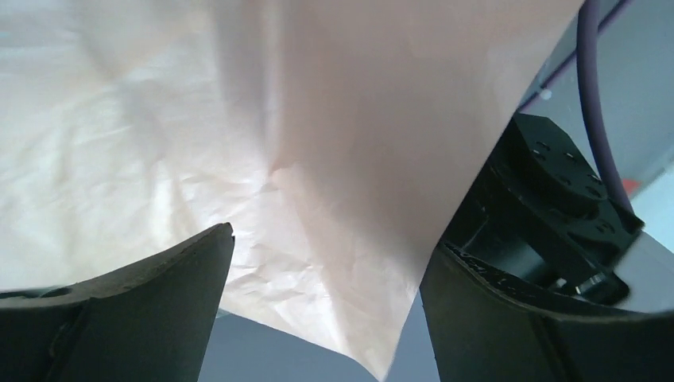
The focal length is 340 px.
the spot at (481, 310) range from camera:
3 inches.
lens-to-spot at (614, 68) distance:
11 inches.
3D distance between the spot at (193, 62) and the spot at (241, 302):
8 inches.
lens-to-spot at (241, 302) distance:
12 inches.
d_depth(the spot at (125, 246), the spot at (193, 62)):
3 inches.
the spot at (180, 274) z distance from camera:
4 inches.
